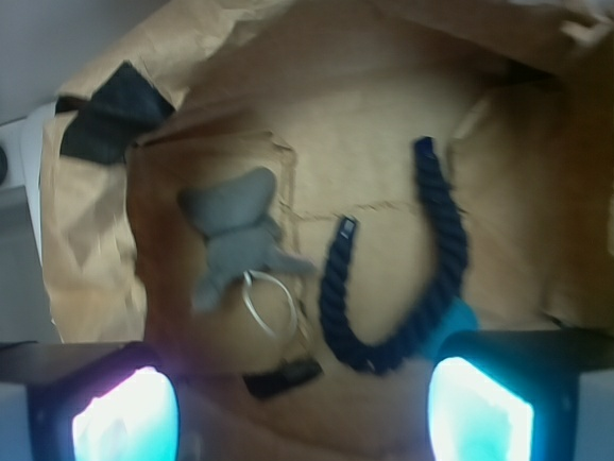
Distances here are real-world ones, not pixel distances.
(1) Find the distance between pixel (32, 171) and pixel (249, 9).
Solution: 212 millimeters
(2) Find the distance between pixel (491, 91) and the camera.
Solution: 211 millimeters
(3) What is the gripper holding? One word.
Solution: Nothing
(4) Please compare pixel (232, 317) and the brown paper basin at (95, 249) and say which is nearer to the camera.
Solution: the brown paper basin at (95, 249)
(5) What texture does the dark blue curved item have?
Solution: Twisted, rope-like ridges
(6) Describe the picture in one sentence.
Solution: A gripper with glowing fingertips is above a brown paper-lined space holding a gray soft toy-like item, a dark blue curved item, a teal item and a small black item.
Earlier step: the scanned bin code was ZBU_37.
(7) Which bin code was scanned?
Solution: The scanned bin code was ZBU_37.
